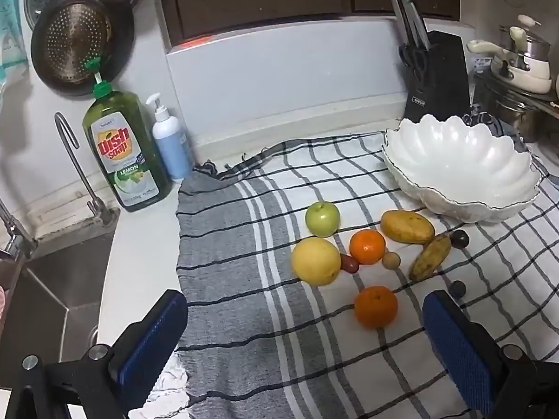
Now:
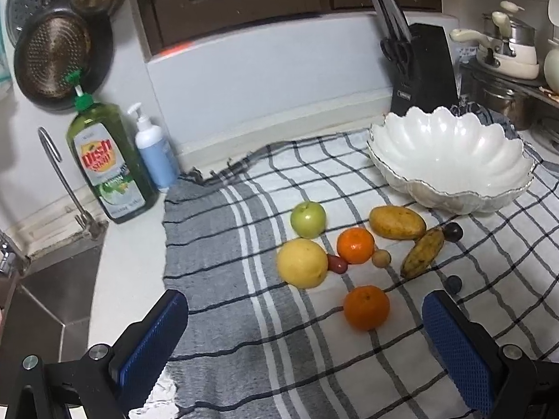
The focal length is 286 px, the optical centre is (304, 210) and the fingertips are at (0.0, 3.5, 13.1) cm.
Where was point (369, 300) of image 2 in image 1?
[378, 300]
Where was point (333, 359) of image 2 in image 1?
[341, 355]
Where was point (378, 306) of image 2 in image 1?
[387, 306]
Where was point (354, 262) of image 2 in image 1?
[365, 263]
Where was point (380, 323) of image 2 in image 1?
[387, 322]
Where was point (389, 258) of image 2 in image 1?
[399, 260]
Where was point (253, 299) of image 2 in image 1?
[266, 294]
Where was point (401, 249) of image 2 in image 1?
[410, 253]
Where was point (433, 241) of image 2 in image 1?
[441, 247]
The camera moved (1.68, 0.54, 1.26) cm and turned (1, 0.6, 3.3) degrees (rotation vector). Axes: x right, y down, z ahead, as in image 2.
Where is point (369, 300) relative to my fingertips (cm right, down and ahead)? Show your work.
Match in image 1: (378, 300)
Lens distortion: too large to triangulate
Depth by eye ≈ 26.5 cm
Right of the camera ≈ 6.3 cm
Down from the camera ≈ 8.8 cm
Offset = (right, down, depth) − fingertips = (6.3, 8.8, 26.5) − (0.0, 3.5, 13.1) = (6.3, 5.3, 13.4) cm
Between the fingers? no
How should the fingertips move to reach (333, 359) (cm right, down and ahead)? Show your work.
Match in image 1: (341, 355)
Lens distortion: too large to triangulate
Depth by eye ≈ 25.7 cm
Right of the camera ≈ 2.8 cm
Down from the camera ≈ 14.9 cm
Offset = (right, down, depth) − fingertips = (2.8, 14.9, 25.7) − (0.0, 3.5, 13.1) = (2.8, 11.4, 12.6) cm
Between the fingers? no
